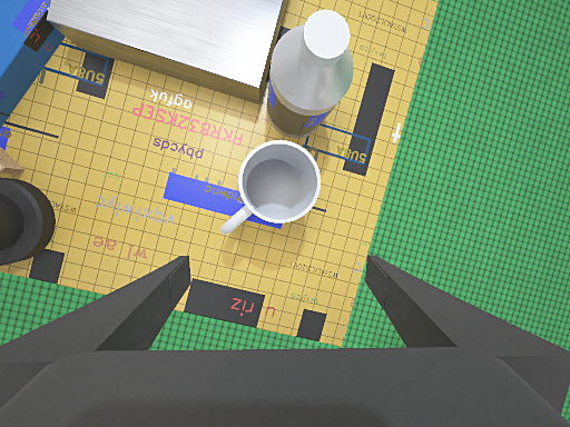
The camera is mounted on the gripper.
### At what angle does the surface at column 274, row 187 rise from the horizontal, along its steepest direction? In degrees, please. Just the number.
0

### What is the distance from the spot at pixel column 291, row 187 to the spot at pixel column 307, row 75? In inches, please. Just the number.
5.5

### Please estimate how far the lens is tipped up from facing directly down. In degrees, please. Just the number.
6

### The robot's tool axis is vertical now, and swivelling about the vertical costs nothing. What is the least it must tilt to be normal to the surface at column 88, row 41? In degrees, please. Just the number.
90

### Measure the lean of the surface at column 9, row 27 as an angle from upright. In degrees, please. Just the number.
90

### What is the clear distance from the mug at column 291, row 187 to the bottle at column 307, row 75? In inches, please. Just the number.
1.0

